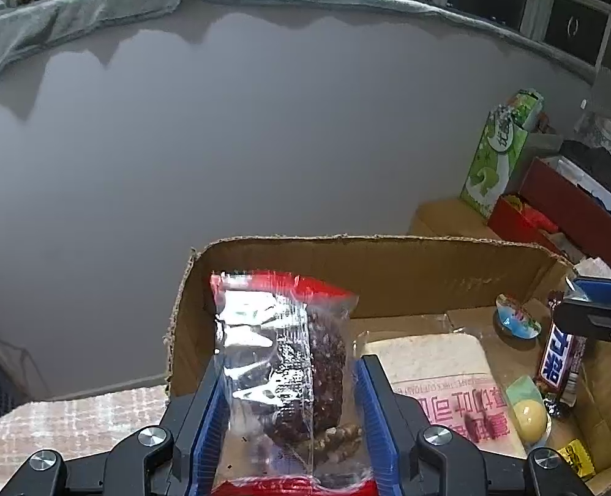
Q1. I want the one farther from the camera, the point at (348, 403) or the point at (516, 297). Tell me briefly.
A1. I think the point at (516, 297).

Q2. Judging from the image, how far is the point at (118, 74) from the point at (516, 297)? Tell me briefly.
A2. roughly 0.514 m

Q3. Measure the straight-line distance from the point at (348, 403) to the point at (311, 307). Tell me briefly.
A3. About 0.033 m, straight-line.

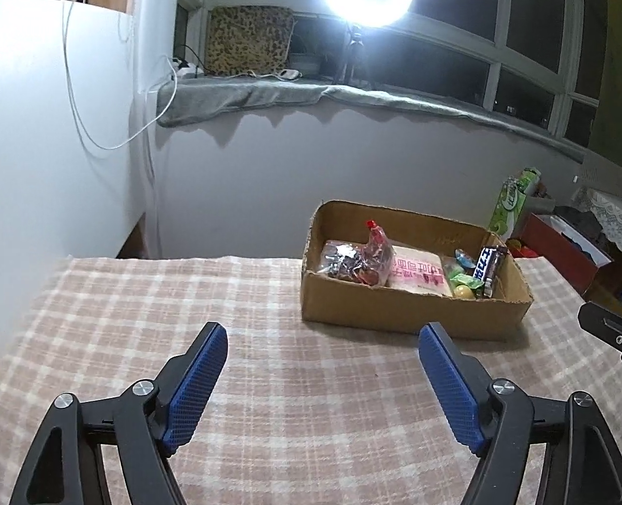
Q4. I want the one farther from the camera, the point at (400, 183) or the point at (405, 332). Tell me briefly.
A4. I think the point at (400, 183).

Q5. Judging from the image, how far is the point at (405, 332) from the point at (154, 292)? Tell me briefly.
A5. roughly 0.287 m

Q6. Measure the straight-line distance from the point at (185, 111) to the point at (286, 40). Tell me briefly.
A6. About 0.780 m, straight-line.

